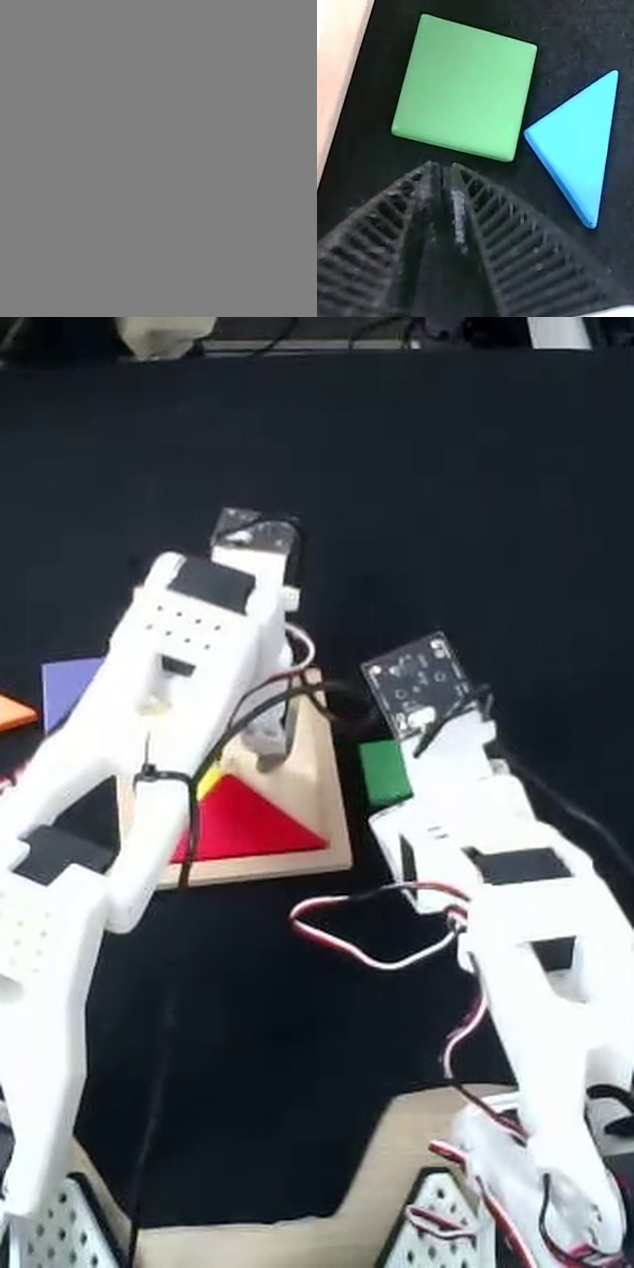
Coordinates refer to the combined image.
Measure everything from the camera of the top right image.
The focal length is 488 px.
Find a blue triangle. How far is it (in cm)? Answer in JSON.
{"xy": [578, 143], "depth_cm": 14.9}
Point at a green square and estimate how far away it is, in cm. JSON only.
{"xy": [466, 88], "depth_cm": 14.5}
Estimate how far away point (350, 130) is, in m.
0.148
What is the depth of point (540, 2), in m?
0.162
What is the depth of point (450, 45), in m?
0.146
